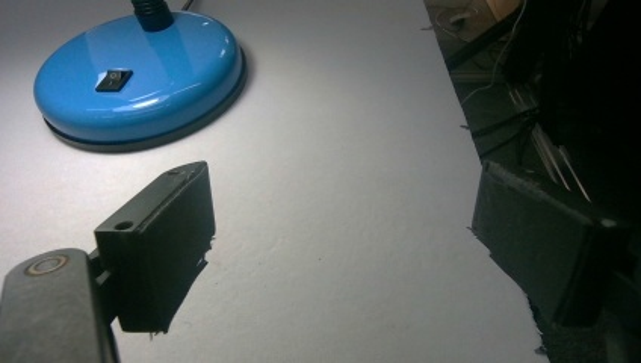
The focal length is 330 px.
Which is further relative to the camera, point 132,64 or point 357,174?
point 132,64

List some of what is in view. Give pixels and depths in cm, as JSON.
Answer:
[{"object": "small black switch", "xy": [114, 79], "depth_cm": 20.5}]

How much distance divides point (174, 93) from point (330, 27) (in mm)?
154

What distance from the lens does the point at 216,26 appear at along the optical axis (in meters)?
0.25

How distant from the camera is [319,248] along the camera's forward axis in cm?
15.5

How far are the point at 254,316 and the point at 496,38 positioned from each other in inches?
55.06

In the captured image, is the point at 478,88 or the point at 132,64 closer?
the point at 132,64

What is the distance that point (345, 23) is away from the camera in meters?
0.29

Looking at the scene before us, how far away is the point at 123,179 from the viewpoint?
7.38 inches

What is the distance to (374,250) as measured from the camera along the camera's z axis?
153mm

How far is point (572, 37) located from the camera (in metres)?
1.01

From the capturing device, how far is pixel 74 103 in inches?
7.69

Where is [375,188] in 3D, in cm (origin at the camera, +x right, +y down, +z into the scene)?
(3.0, 0.4, 17.6)

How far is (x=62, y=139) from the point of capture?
211mm

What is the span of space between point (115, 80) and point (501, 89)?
4.617 ft

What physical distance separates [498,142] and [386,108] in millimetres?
1076

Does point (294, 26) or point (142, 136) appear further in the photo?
point (294, 26)

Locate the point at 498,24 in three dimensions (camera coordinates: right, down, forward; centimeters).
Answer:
(64.3, -56.4, 117.8)
